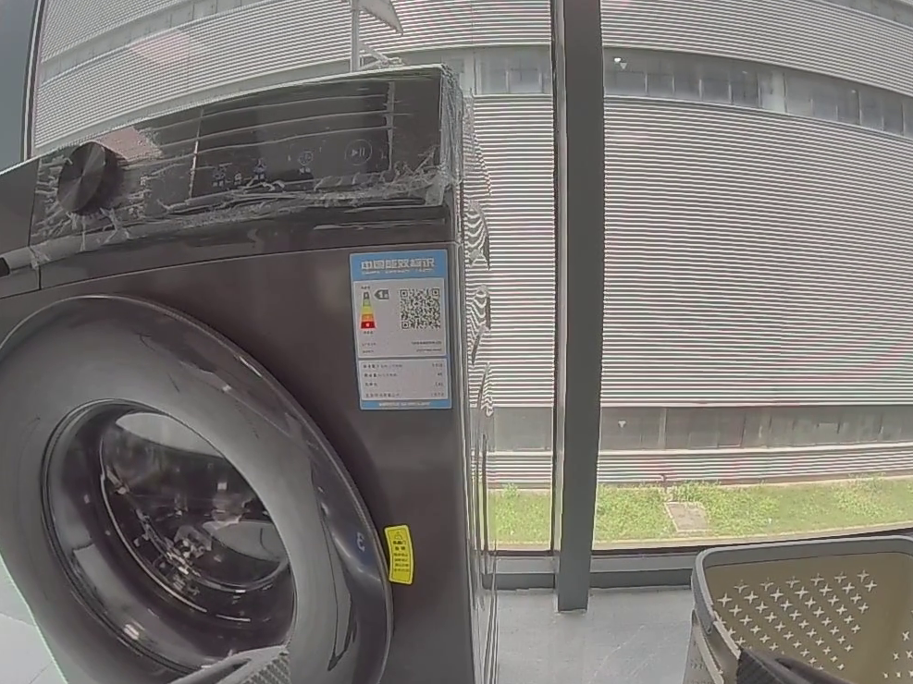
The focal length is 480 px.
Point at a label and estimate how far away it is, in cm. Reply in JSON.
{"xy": [400, 328], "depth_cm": 31.8}
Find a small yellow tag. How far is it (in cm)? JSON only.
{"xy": [400, 555], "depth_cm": 36.7}
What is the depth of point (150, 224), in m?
0.29
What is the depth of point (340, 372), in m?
0.33
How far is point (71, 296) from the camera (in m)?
0.32
